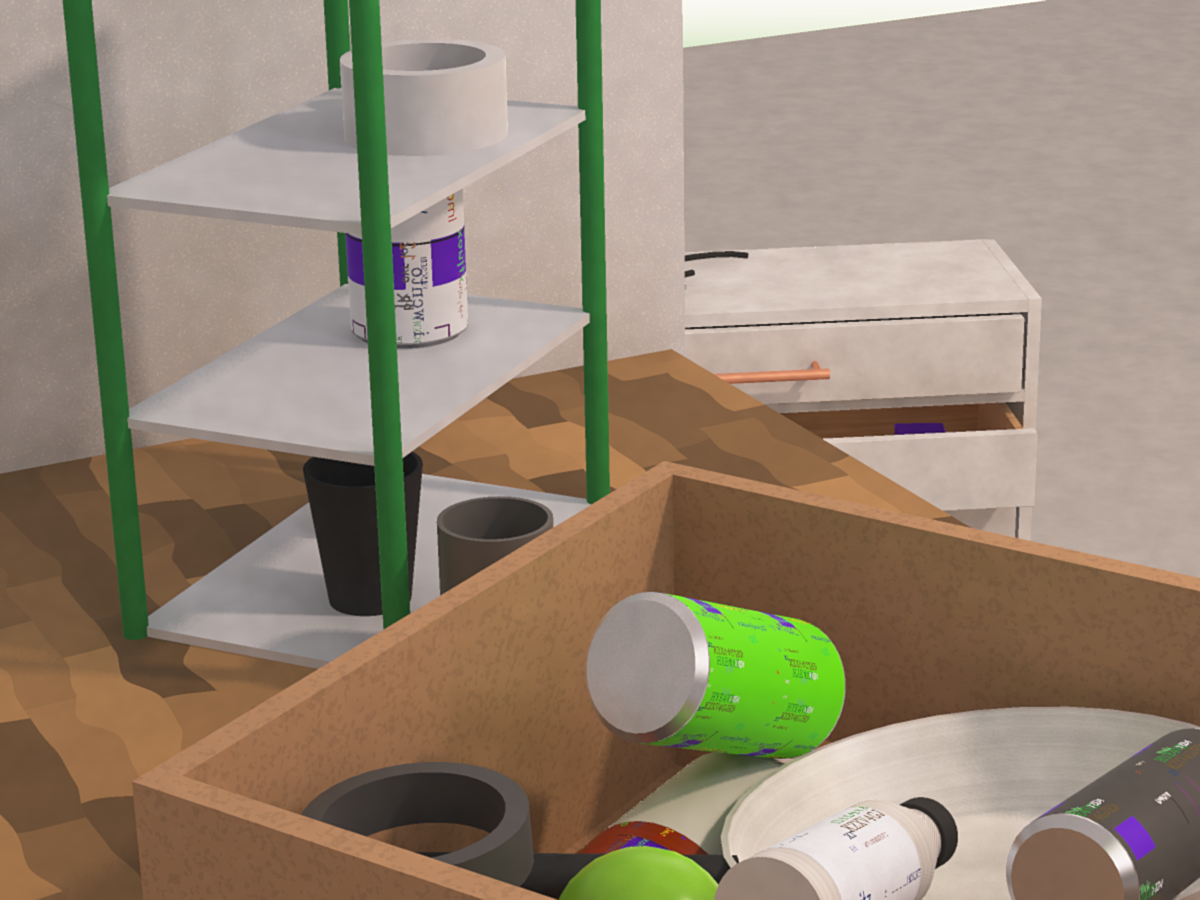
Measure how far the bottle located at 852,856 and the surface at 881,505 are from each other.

Best guess: 76 centimeters.

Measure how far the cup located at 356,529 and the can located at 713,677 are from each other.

Best guess: 46 centimeters.

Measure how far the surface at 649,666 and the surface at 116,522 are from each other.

Best guess: 50 centimeters.

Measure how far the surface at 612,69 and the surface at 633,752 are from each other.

Best guess: 73 centimeters.

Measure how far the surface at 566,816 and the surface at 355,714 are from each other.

Best guess: 20 centimeters.

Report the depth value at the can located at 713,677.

Roughly 110 centimeters.

